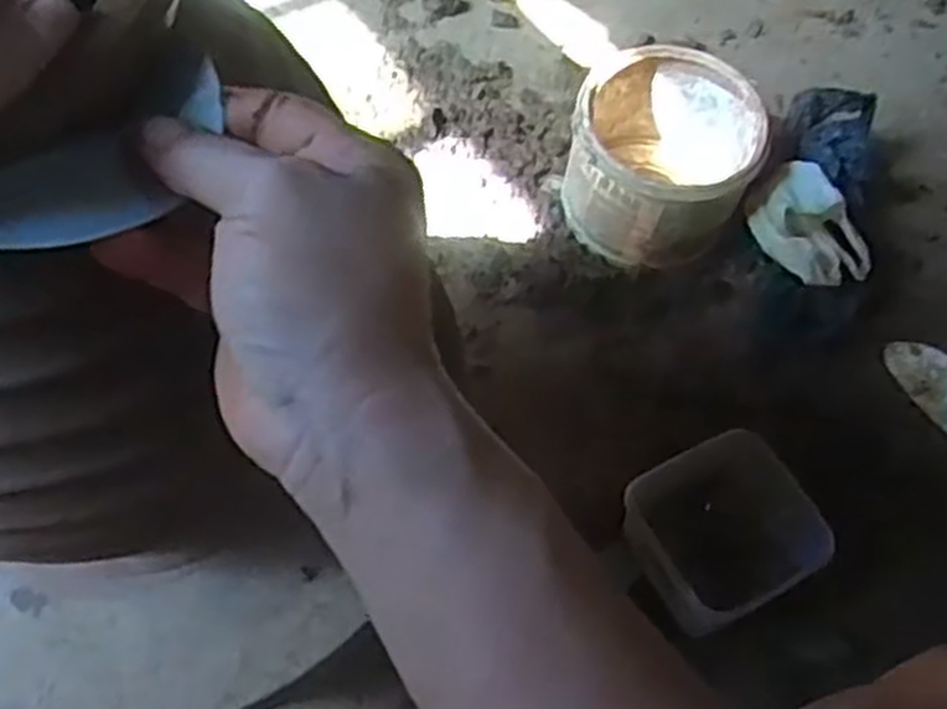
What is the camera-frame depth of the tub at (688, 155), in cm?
96.5
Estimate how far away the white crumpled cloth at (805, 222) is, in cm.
91.6
